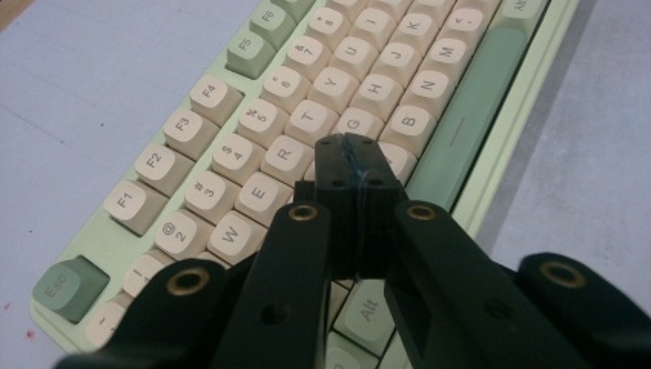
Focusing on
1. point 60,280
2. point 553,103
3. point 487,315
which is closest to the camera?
point 487,315

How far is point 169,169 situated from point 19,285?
117mm

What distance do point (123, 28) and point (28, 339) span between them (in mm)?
208

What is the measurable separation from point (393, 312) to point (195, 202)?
0.276 ft

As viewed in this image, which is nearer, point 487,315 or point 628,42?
point 487,315

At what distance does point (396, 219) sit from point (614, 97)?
140mm

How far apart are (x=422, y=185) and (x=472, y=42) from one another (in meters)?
0.07

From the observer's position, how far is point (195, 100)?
0.471 feet

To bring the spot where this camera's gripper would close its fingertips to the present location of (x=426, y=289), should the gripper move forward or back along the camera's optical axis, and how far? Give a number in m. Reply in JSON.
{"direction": "back", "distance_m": 0.044}

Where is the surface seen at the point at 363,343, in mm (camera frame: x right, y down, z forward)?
(12, 49, 103)

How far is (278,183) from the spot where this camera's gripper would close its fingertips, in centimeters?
3.2

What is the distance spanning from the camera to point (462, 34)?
142 mm

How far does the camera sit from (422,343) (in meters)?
0.07

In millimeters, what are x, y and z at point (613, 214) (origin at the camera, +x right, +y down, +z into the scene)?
(111, 11, 128)

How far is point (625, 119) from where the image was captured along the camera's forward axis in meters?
0.14

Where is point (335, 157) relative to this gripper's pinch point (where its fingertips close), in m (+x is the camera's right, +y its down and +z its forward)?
(-0.002, -0.003, -0.009)

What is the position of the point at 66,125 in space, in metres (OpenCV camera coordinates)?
(-0.168, -0.039, 0.214)

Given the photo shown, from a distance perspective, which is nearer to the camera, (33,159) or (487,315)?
(487,315)

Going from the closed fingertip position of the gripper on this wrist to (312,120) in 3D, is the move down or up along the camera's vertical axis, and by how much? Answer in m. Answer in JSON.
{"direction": "up", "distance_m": 0.022}

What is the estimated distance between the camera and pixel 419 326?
0.234ft

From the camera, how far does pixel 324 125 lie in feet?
0.45

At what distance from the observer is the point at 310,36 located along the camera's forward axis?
15.5 centimetres

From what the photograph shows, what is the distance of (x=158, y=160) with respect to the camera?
5.35 inches

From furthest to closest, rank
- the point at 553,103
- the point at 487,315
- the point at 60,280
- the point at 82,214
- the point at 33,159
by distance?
the point at 33,159, the point at 82,214, the point at 553,103, the point at 60,280, the point at 487,315

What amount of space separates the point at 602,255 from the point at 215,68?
18.2 cm

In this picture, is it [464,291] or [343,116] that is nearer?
[464,291]

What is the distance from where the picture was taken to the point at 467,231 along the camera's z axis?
0.385ft
